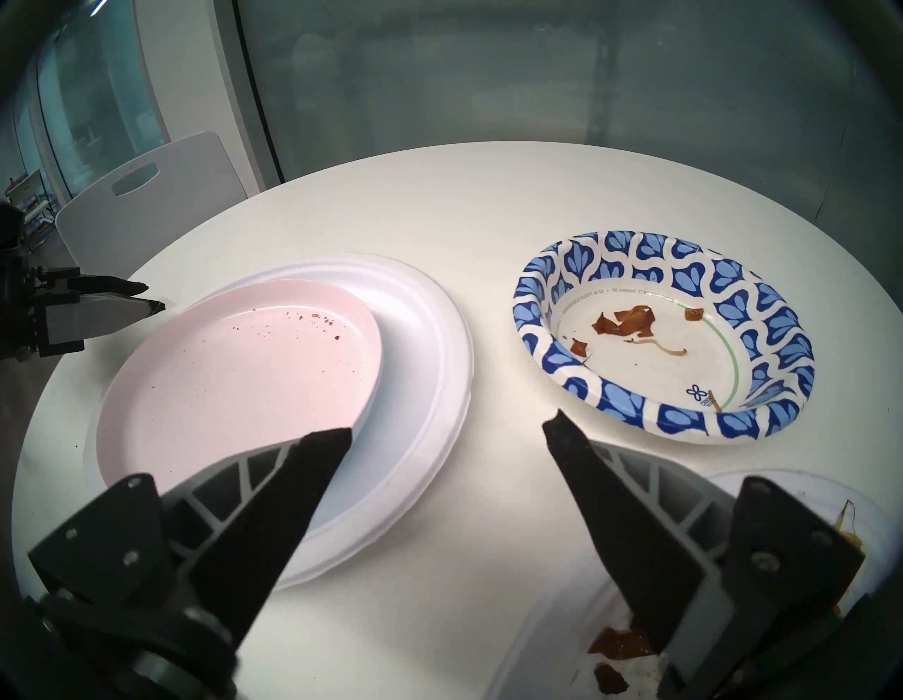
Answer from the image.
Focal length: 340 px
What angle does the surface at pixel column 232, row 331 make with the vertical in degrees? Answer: 85°
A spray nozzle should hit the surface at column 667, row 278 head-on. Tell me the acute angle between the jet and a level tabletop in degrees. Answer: 27°
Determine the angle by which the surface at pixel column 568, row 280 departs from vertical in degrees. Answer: 27°
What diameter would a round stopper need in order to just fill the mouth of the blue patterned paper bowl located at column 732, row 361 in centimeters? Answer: 16.5 centimetres
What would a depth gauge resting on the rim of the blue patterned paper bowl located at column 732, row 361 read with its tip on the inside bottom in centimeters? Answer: 4.5 centimetres
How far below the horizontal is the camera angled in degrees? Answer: 47°
